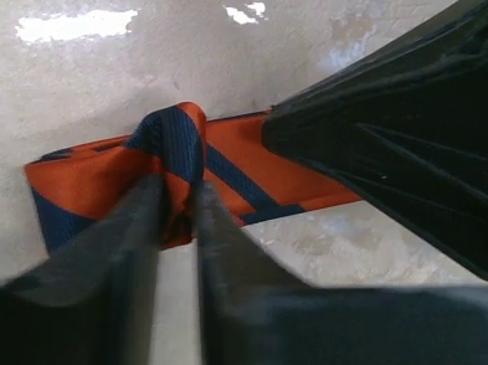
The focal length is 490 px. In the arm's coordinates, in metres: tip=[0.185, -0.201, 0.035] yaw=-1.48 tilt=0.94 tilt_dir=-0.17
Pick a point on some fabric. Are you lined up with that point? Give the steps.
Fabric: at (78, 183)
Spot straight below the gripper: (177, 193)
Gap right in the picture ≈ -0.029 m
Gap up in the picture ≈ 0.004 m
Picture right, in the arm's axes = (cos(yaw), sin(yaw)) = (cos(-1.48), sin(-1.48)) = (0.091, -0.996)
Picture up, in the arm's axes = (-sin(yaw), cos(yaw)) = (0.996, 0.091)
Move = gap right × picture right + gap up × picture up = -0.029 × (0.091, -0.996) + 0.004 × (0.996, 0.091) = (0.001, 0.029) m
New position = tip + move = (0.185, -0.201) + (0.001, 0.029) = (0.186, -0.172) m
Distance to move = √(0.001² + 0.029²) = 0.029 m
Lined up (within 0.02 m)? 0.029 ≥ 0.02, so no
